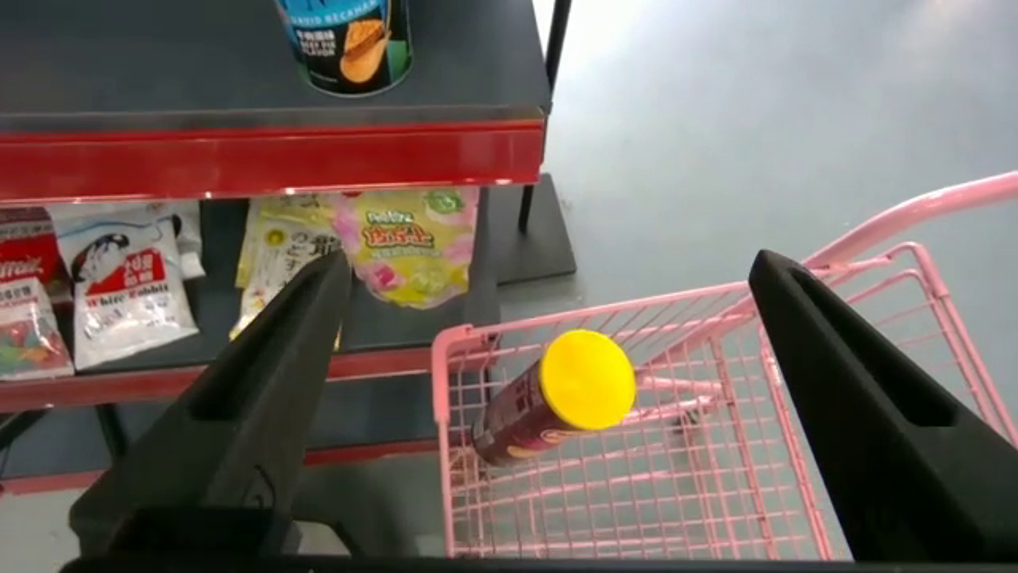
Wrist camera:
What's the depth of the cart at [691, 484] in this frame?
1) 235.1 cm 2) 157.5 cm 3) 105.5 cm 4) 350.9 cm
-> 3
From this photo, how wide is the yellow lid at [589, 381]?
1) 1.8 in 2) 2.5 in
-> 2
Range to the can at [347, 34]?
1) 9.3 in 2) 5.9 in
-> 1
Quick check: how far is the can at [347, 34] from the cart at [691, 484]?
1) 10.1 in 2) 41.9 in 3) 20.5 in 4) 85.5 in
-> 2
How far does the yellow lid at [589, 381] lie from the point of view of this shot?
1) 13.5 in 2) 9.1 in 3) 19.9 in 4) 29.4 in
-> 1
